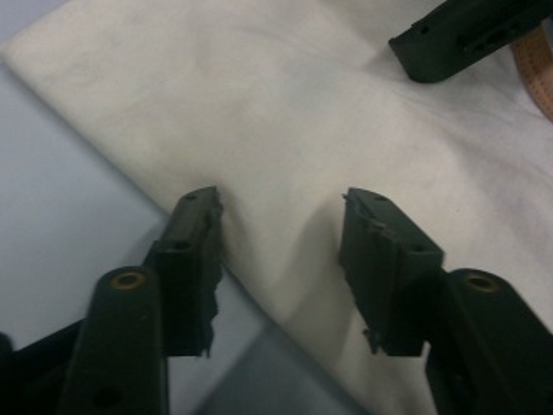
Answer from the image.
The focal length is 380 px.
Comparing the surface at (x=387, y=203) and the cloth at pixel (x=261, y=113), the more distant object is the cloth at pixel (x=261, y=113).
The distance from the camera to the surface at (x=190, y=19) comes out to 13 centimetres.
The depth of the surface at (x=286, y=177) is 10 centimetres.
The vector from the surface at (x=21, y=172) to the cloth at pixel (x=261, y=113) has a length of 8 centimetres.
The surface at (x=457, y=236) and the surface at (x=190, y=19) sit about 11 centimetres from each other.
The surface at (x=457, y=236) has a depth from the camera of 10 centimetres.
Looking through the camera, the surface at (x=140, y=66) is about 11 centimetres away.
